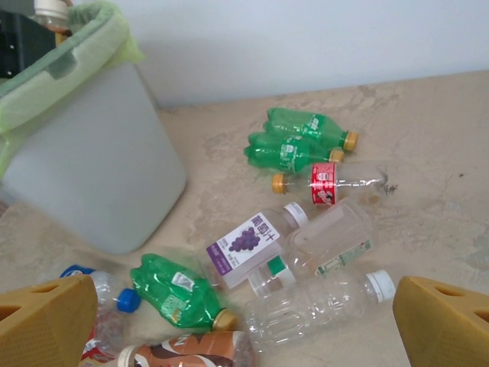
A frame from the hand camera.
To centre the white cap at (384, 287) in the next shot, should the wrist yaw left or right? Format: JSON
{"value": "right"}
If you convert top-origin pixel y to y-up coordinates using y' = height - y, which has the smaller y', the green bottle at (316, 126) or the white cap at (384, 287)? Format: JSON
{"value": "the white cap"}
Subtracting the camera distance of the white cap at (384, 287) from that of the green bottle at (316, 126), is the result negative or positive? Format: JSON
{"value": "positive"}
